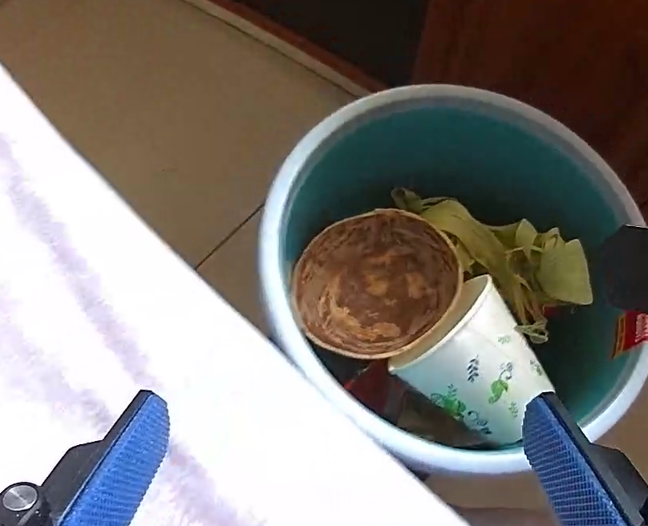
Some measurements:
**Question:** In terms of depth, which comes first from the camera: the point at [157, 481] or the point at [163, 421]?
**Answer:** The point at [163, 421]

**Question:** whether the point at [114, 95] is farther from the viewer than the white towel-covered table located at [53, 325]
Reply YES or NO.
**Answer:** YES

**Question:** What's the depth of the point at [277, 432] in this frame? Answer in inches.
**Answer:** About 6.0 in

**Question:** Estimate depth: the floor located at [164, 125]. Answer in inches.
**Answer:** About 31.7 in

